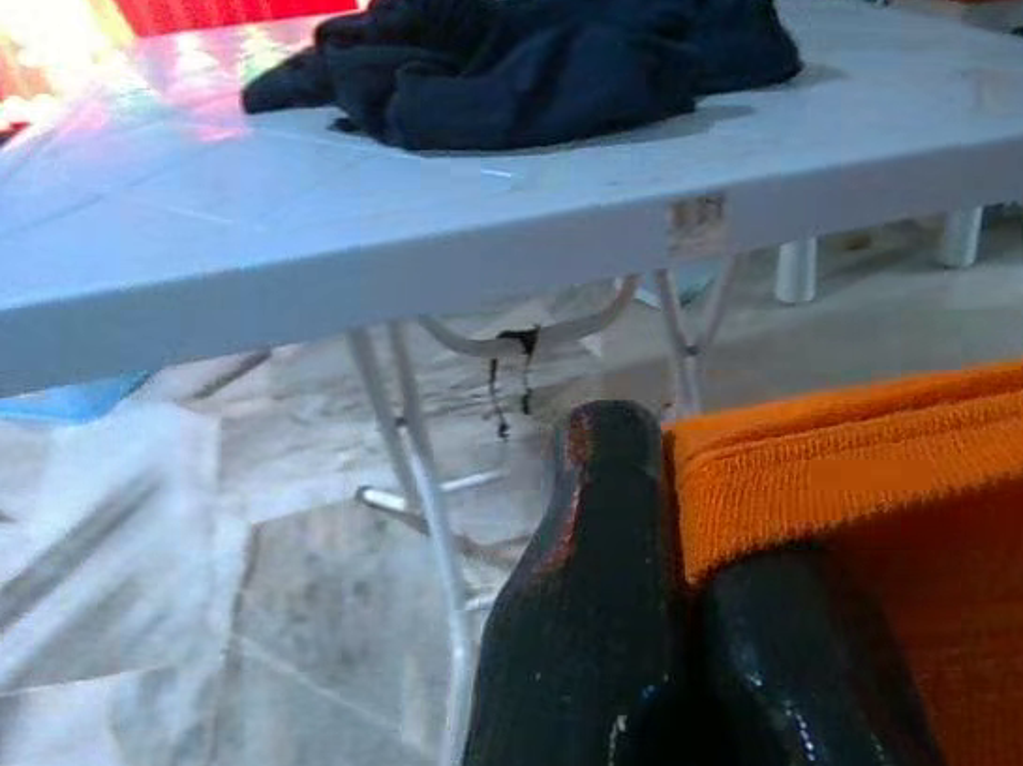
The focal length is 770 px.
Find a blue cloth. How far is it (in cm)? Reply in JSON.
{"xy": [443, 66], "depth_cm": 45.2}
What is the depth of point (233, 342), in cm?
34.8
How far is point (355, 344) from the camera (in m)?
0.732
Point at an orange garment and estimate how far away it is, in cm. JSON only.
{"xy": [965, 492], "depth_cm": 6.8}
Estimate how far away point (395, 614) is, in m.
1.103
